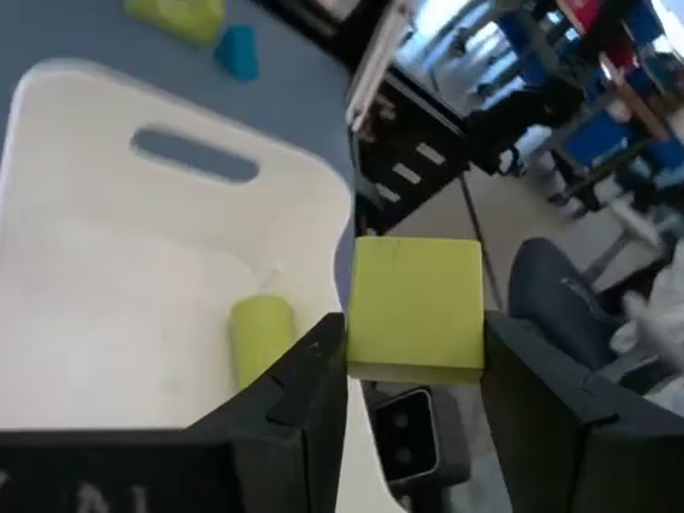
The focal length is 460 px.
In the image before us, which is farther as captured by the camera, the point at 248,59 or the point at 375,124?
the point at 375,124

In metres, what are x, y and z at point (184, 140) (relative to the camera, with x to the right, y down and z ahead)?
(-0.097, -0.072, 0.292)

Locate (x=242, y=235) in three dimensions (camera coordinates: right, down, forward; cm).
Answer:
(-5.1, -1.1, 24.4)

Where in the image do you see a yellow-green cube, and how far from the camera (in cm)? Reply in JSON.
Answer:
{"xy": [415, 309], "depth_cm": 10.0}

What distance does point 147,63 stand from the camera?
12.18 inches

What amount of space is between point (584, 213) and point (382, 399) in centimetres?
392.9

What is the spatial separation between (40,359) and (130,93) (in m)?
0.104

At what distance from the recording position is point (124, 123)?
181 millimetres

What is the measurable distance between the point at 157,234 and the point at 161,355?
62mm

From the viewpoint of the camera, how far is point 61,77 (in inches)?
6.17

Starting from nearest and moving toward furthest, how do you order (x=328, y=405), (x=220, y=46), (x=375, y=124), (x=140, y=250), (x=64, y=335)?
(x=328, y=405), (x=64, y=335), (x=140, y=250), (x=220, y=46), (x=375, y=124)

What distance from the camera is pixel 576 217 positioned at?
3605mm

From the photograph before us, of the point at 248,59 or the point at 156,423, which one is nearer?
the point at 156,423

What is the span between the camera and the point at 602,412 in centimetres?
6.0

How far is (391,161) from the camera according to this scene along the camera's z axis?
599 mm

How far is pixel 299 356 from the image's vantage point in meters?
0.081

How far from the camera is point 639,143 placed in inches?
120.78

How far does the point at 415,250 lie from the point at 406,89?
0.486 metres
